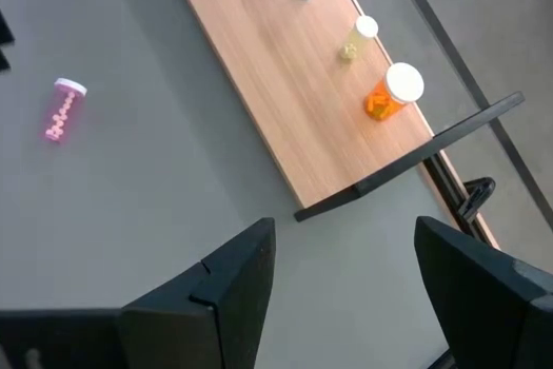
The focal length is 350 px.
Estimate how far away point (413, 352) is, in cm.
40.9
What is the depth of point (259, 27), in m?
0.401
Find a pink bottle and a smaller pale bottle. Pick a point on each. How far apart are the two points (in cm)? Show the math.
Pink bottle: pixel (68, 90), depth ≈ 35.1 cm
Smaller pale bottle: pixel (363, 31), depth ≈ 36.9 cm
Gap across the image ≈ 31.3 cm
Depth gap = 36.9 - 35.1 = 1.8 cm
Distance = √(gap across the image² + depth gap²) = √(31.3² + 1.8²) = 31.4 cm
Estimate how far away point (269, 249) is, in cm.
9.4
